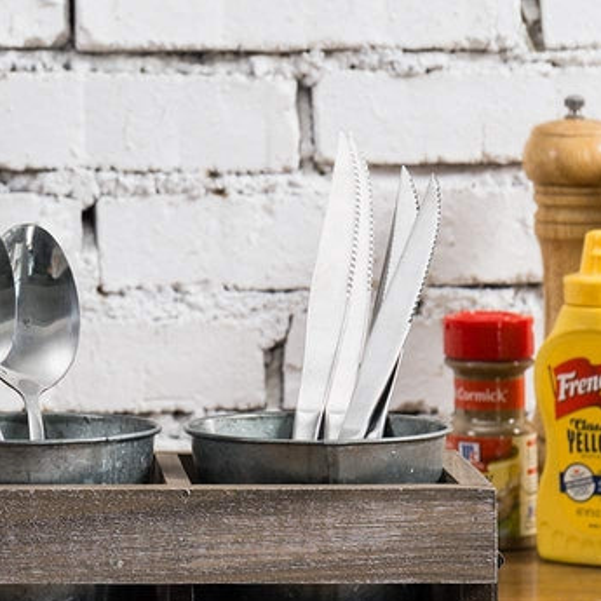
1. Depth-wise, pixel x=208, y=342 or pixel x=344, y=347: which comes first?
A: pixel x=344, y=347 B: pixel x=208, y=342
A
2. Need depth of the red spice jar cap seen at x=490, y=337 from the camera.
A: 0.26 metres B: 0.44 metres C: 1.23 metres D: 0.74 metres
C
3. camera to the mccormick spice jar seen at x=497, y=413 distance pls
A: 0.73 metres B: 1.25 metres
B
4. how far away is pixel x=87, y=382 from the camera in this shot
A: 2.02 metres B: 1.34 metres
B
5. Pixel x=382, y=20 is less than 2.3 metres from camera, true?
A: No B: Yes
B
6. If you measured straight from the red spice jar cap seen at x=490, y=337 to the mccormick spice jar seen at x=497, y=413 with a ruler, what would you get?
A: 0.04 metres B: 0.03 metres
A
